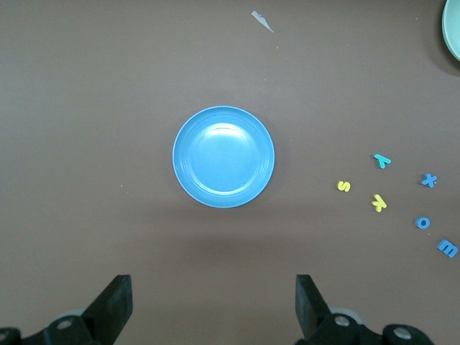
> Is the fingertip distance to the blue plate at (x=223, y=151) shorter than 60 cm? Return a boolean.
true
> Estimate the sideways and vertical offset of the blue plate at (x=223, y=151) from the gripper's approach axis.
left 0.8 cm, up 7.6 cm
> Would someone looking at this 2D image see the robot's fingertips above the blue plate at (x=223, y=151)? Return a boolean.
false
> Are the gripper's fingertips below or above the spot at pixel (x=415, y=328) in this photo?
above
